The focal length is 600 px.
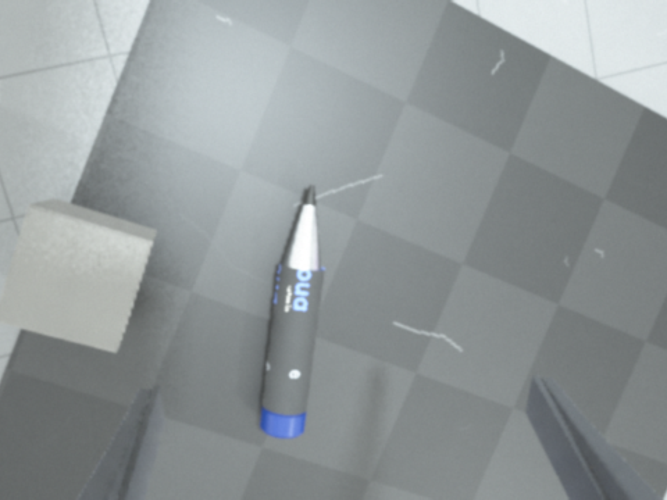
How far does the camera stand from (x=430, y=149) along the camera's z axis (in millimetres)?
247

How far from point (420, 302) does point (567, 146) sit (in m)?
0.093

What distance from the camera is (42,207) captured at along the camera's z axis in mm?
182

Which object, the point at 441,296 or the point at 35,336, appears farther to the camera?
the point at 441,296

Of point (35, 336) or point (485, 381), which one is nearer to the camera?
point (35, 336)

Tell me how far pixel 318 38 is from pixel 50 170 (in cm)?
11.1

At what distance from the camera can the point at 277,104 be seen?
23.0cm

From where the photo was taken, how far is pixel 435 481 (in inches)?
10.57

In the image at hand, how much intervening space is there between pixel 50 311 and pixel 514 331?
0.619 feet

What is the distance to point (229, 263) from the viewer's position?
0.233m

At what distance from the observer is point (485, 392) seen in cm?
26.8

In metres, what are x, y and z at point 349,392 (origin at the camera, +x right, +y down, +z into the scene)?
(0.007, 0.060, 0.253)

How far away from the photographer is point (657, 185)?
0.275m

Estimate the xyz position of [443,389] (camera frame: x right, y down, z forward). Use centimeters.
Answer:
(4.8, 6.1, 26.3)

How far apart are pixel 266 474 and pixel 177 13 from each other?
18.5 cm

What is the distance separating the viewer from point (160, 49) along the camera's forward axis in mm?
217
